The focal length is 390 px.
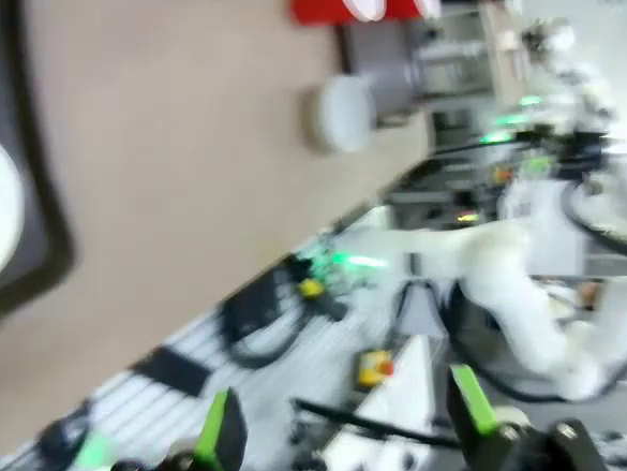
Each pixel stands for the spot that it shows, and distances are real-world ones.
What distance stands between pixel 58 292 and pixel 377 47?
66.1 cm

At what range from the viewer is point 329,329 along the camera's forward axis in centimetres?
93.2

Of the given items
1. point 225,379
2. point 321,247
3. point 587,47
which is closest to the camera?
point 225,379

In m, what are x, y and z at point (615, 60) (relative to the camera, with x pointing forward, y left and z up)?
(2.628, -2.879, 1.683)

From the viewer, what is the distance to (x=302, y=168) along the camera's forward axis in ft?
2.035

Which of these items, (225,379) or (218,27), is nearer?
(218,27)

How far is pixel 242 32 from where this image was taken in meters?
0.478

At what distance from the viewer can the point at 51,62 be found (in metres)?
0.267

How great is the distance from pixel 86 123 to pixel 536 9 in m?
3.857

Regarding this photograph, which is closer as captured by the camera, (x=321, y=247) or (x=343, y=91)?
(x=343, y=91)

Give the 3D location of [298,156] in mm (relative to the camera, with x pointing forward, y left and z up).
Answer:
(608, 24, 126)

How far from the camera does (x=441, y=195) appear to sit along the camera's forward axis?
2234 millimetres

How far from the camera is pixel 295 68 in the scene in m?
0.576

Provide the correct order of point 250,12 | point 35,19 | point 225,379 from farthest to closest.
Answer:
point 225,379, point 250,12, point 35,19

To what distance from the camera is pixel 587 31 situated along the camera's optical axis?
263.7 centimetres

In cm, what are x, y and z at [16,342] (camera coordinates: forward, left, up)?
(26.1, 26.1, -9.3)

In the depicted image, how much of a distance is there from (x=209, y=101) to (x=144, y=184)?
13.9cm

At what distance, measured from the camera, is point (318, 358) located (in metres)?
0.897

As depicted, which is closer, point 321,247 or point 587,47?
point 321,247

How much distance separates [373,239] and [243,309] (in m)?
0.390

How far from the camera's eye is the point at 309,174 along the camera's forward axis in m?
0.635

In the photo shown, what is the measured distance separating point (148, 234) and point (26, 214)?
5.64 inches

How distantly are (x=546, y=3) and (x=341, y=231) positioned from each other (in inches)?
135.04
